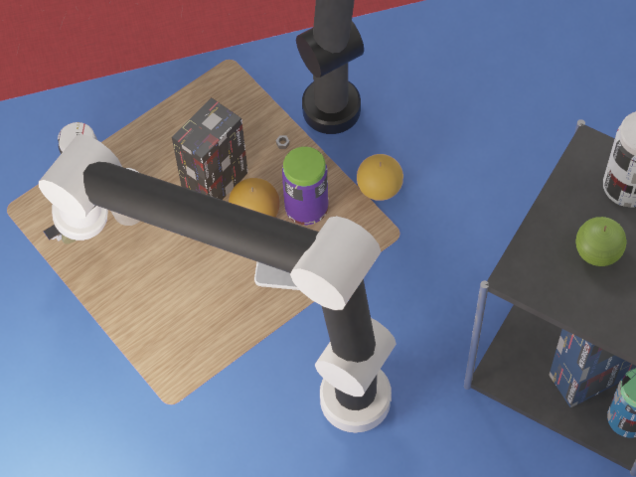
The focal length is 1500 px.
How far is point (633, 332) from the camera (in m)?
1.89
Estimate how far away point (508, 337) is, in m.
2.24
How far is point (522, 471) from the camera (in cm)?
215.2
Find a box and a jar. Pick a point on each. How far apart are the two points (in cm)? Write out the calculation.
Box: pixel (211, 150), depth ≈ 223.7 cm
Jar: pixel (305, 185), depth ≈ 224.5 cm
Gap across the image ≈ 15.0 cm
Depth gap = 224.5 − 223.7 = 0.8 cm
Distance = √(gap across the image² + depth gap²) = √(15.0² + 0.8²) = 15.0 cm
